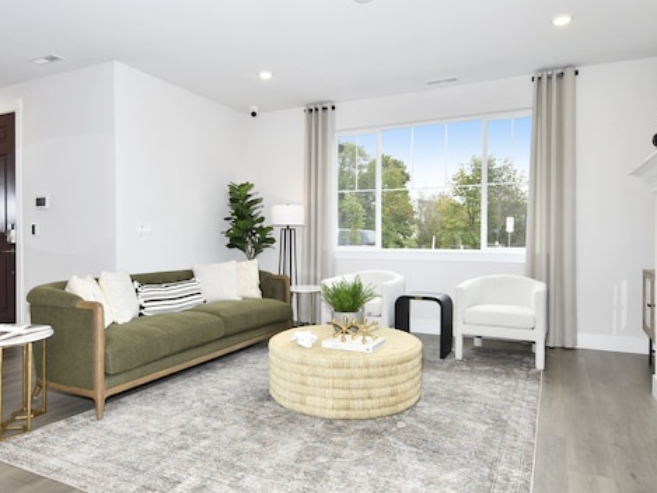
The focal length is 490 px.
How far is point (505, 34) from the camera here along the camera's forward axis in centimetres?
416

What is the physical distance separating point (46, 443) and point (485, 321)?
3.45m

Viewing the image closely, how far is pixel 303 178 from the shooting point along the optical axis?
6401mm

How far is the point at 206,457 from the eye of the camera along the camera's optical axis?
2.46 metres

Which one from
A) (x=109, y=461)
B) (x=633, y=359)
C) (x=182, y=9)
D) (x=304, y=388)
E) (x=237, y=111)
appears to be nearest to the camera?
(x=109, y=461)

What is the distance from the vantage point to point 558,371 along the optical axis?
13.7 feet

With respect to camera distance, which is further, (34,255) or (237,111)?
(237,111)

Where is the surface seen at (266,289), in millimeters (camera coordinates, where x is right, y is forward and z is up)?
(-684, 5364, -470)

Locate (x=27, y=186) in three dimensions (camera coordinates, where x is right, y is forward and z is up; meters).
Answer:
(-3.29, 5.20, 0.65)

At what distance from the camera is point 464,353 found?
470 cm

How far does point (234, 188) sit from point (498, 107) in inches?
129

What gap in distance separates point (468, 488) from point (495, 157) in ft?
13.6

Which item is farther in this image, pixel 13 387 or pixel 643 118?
pixel 643 118

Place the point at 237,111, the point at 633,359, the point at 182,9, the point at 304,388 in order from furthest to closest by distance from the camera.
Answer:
1. the point at 237,111
2. the point at 633,359
3. the point at 182,9
4. the point at 304,388

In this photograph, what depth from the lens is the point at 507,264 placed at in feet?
17.7

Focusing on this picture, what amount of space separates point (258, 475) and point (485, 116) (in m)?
4.66

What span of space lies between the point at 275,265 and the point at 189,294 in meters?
2.29

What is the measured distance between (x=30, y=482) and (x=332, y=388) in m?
1.61

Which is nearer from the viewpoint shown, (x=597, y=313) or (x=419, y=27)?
(x=419, y=27)

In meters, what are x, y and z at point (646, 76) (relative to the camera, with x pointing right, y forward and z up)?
(3.06, 4.80, 1.64)

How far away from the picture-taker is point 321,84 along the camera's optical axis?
5505mm

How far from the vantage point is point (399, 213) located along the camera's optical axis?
19.9 feet

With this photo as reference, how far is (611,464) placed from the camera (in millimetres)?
2486
